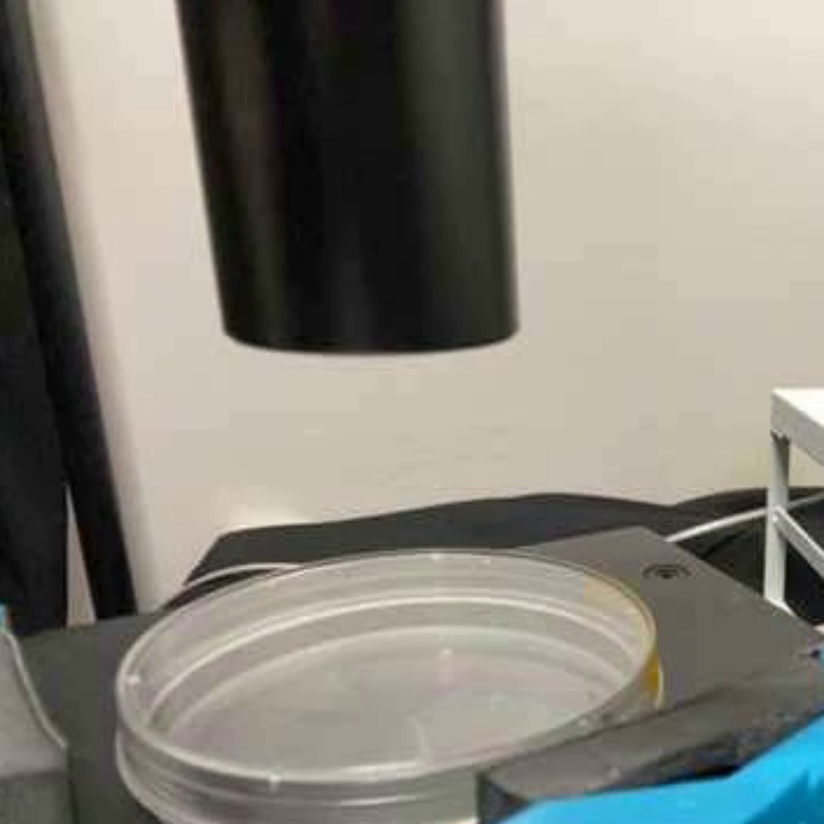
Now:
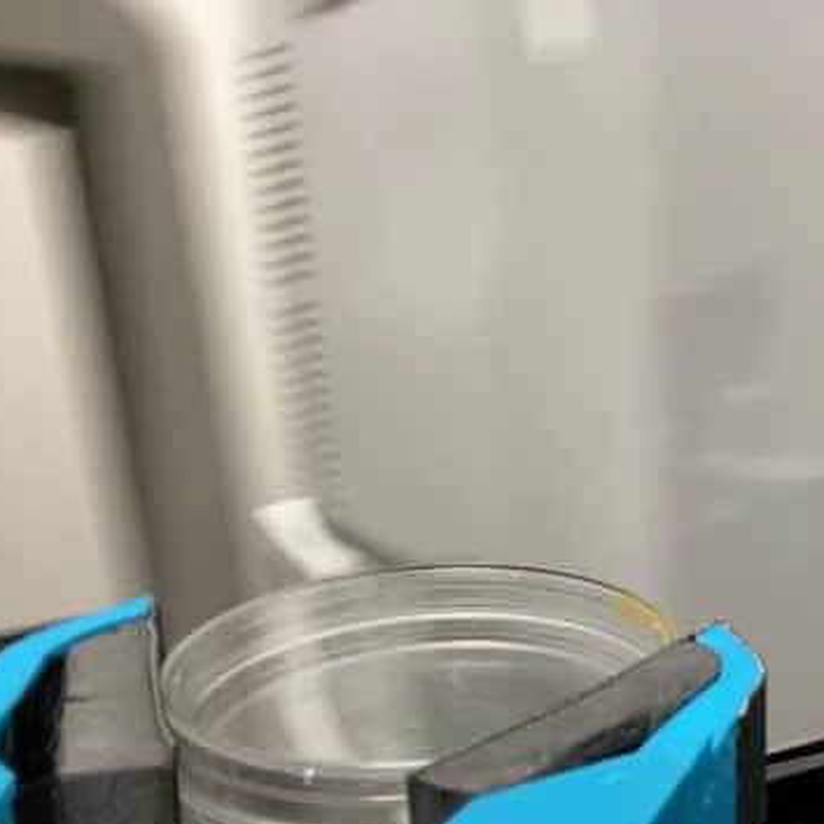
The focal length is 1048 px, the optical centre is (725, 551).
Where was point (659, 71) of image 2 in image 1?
out of view
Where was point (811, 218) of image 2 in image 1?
out of view
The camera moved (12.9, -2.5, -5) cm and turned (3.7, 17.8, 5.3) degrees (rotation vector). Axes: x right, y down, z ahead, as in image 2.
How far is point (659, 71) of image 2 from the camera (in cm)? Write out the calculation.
Same point in image 1: out of view, so can't triangulate
Depth ~ 28.1 cm
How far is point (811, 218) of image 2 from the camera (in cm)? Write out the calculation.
Same point in image 1: out of view, so can't triangulate
Depth ~ 30.9 cm
